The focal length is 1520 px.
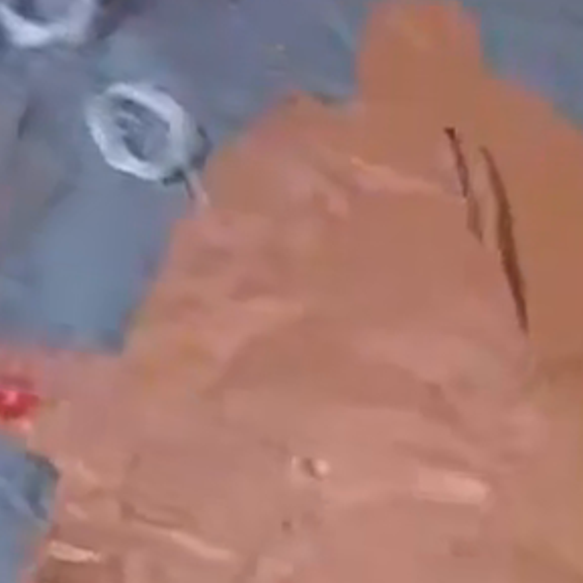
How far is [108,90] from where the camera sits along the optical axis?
21.35 inches

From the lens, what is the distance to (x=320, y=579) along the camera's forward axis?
43.4 centimetres

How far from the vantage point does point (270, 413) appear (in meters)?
0.47

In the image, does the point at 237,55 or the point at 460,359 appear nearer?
the point at 460,359

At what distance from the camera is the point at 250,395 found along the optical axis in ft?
1.54

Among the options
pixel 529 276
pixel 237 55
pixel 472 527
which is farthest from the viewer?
pixel 237 55

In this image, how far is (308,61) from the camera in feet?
1.79

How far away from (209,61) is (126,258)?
0.295 ft

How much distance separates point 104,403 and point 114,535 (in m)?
0.04

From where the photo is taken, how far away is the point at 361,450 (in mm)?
458

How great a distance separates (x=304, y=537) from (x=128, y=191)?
13.9 cm

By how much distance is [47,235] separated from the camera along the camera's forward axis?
0.50m

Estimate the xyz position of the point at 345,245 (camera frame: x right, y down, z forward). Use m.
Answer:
(0.017, -0.014, 0.496)

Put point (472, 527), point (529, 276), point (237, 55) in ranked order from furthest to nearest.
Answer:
point (237, 55) → point (529, 276) → point (472, 527)

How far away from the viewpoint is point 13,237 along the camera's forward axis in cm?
50.2

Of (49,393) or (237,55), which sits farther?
(237,55)

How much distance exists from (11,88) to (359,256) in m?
0.14

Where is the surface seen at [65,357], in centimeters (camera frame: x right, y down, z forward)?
(-7.1, 2.1, 47.8)

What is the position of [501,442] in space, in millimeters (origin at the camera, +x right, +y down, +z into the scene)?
(63, 45, 455)

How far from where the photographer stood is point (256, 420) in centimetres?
46.6

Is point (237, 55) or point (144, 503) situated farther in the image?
point (237, 55)

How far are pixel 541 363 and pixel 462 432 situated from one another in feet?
0.11

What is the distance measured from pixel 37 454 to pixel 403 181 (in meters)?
0.15
